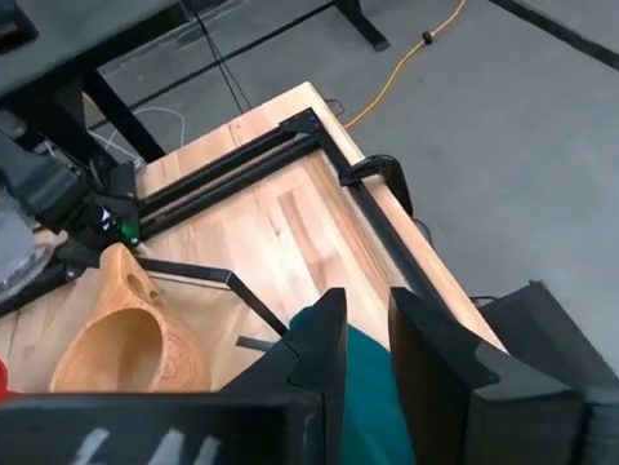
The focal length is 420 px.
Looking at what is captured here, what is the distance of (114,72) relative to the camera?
10.818ft

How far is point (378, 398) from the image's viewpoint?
37.9 cm

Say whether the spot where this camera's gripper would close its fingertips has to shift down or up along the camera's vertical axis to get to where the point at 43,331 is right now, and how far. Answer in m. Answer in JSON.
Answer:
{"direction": "down", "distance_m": 0.125}

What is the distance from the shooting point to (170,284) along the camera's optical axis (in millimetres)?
404

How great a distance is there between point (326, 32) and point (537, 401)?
2890 millimetres

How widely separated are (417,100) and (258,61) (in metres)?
1.190

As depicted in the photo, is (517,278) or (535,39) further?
(535,39)

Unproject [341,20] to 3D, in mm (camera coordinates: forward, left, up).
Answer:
(2665, -205, 1358)

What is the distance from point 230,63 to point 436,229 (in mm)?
1955

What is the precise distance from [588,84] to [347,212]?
1684 millimetres

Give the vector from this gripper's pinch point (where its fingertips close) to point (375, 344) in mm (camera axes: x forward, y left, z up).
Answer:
(315, -51, -95)

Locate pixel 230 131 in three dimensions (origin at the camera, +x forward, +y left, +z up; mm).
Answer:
(769, 143, 184)

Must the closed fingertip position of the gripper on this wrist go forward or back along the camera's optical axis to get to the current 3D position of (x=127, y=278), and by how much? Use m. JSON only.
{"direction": "forward", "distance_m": 0.225}

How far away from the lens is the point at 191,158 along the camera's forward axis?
0.759 metres

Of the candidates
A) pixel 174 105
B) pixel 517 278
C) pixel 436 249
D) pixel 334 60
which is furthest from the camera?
pixel 174 105

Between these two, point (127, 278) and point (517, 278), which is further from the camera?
point (517, 278)

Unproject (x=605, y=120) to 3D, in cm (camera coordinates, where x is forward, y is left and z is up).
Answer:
(155.1, -114.6, 43.3)

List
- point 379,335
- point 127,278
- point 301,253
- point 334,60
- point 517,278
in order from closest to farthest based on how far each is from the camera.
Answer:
1. point 127,278
2. point 379,335
3. point 301,253
4. point 517,278
5. point 334,60

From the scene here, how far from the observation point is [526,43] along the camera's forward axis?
196.3 centimetres

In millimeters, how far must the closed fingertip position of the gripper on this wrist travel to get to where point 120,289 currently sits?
255

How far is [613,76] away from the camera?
5.463 feet

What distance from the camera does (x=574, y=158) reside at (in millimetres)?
1497

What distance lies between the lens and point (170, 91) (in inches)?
111.03

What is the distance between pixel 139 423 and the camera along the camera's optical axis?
36mm

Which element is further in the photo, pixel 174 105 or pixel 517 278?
pixel 174 105

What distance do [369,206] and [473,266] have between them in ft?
3.223

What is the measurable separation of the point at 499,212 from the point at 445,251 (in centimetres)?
24.7
